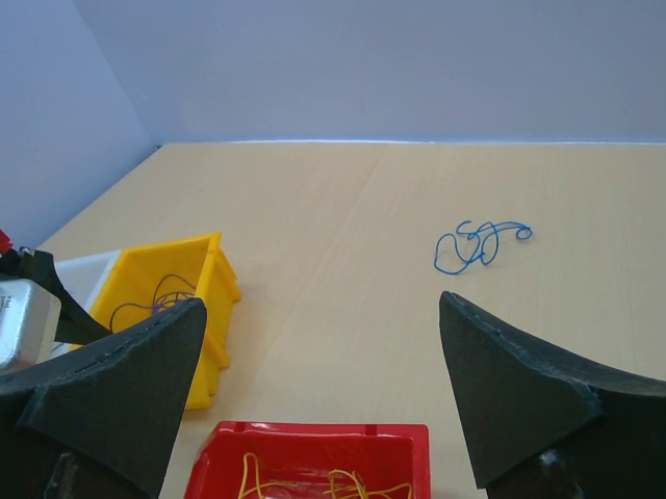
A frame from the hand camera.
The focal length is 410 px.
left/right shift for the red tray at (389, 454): right by 0.040 m
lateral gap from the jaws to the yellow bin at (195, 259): left by 0.154 m
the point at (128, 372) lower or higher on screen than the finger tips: lower
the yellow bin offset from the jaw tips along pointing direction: 0.216 m
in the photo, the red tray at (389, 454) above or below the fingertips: below
